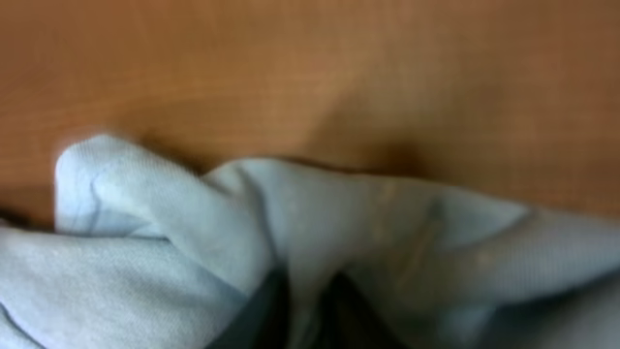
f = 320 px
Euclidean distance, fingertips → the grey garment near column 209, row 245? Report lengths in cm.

3.3

